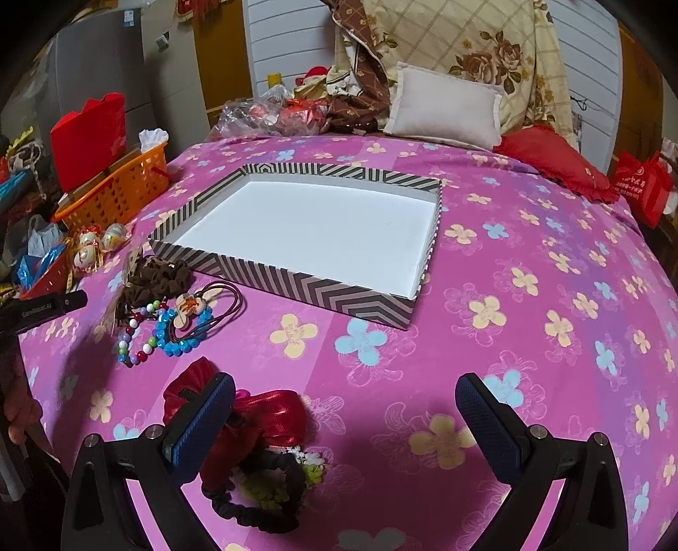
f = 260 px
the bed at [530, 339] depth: 7.2 in
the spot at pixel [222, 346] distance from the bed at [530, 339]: 10.3 in
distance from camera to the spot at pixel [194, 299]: 8.5 in
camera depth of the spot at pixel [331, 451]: 5.6 in
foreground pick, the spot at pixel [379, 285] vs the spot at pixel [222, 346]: The spot at pixel [222, 346]
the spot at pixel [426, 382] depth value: 6.7 in
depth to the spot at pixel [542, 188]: 16.1 in
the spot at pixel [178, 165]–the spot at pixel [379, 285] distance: 27.5 in
